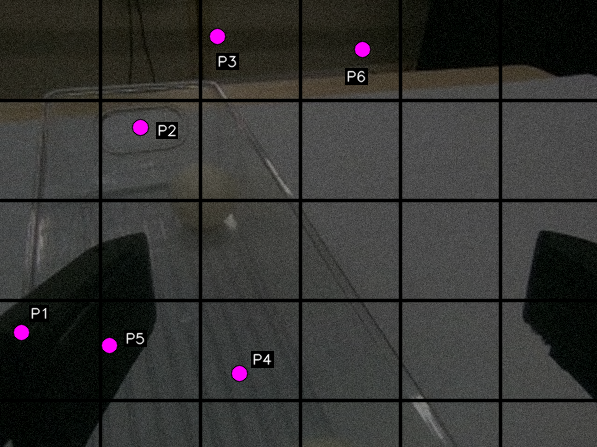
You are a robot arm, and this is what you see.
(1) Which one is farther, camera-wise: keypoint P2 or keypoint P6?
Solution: keypoint P6
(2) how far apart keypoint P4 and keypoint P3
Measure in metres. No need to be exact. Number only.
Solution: 1.43
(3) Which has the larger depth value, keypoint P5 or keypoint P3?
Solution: keypoint P3
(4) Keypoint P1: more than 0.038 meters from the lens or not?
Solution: Yes
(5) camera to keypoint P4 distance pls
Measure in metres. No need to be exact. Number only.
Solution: 0.19
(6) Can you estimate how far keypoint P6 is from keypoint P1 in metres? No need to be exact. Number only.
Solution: 1.76
